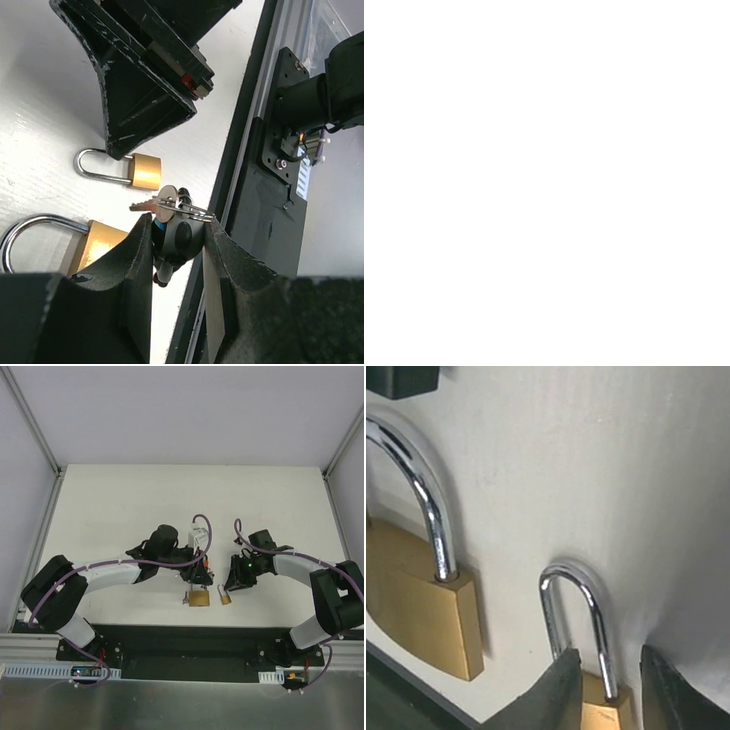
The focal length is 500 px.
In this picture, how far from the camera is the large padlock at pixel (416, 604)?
195 millimetres
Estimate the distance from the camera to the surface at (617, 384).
109 millimetres
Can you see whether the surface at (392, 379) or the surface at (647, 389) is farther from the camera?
the surface at (392, 379)
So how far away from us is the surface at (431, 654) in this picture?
209 millimetres
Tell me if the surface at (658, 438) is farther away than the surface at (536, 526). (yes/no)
no
